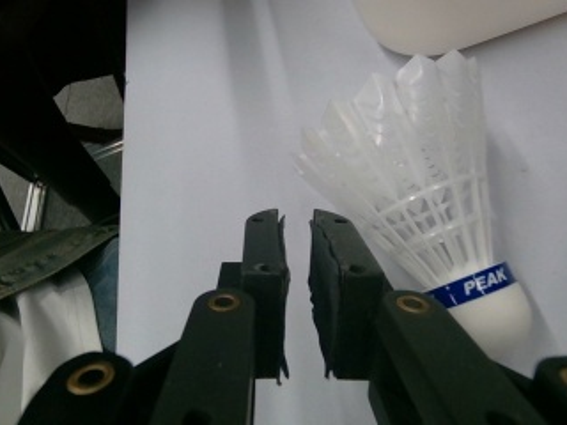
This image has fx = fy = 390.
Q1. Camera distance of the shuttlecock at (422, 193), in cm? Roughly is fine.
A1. 9 cm.

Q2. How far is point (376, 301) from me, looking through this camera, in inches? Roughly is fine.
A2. 3 in.

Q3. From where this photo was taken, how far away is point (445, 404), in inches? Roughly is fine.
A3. 2 in.

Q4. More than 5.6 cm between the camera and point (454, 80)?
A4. Yes.

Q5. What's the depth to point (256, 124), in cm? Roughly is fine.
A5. 19 cm.

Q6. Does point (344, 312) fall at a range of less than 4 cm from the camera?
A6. No.

